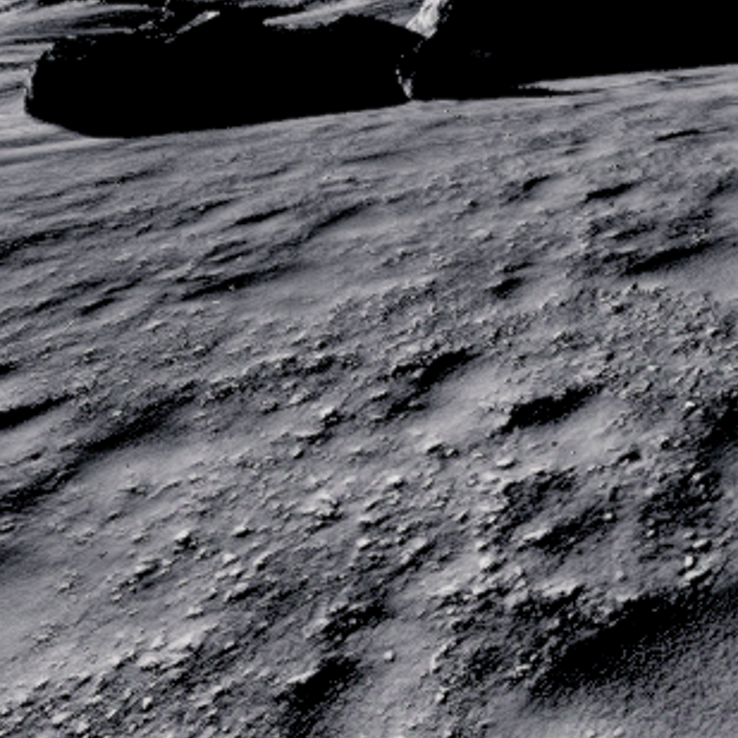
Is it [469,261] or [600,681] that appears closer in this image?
[600,681]

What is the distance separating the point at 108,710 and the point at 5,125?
2062 centimetres

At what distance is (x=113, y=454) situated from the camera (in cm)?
558

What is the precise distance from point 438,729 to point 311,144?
35.9ft

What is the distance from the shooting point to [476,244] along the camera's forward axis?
24.6 feet

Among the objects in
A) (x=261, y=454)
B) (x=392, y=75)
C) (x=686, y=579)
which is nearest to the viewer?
(x=686, y=579)

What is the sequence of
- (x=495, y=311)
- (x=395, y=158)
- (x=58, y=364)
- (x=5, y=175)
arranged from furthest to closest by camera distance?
1. (x=5, y=175)
2. (x=395, y=158)
3. (x=58, y=364)
4. (x=495, y=311)

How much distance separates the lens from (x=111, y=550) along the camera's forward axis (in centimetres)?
459

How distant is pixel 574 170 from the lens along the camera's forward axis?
352 inches

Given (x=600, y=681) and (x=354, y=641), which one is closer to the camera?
(x=600, y=681)

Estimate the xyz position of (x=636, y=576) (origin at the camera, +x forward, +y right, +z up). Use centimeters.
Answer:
(331, 124, -97)

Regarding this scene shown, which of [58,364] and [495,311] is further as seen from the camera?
[58,364]

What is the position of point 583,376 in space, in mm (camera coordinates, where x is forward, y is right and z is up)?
(4980, 1444, -52)

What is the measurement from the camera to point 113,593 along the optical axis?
4239mm

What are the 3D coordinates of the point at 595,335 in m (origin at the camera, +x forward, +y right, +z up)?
(5.43, 1.66, 0.24)

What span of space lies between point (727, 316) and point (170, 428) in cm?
403

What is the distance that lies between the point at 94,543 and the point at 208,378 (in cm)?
186

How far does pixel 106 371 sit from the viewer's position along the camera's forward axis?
681 cm

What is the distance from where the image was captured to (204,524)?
4.58 meters

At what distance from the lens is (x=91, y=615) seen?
4.13 meters

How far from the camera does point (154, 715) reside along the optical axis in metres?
3.41

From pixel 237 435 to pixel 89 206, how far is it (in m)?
7.43

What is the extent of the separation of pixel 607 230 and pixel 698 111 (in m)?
4.82
